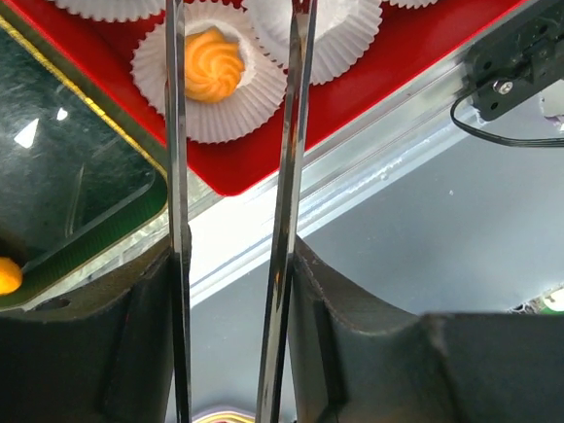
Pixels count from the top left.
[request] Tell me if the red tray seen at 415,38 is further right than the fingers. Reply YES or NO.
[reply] YES
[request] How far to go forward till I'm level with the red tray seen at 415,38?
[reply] about 114 mm
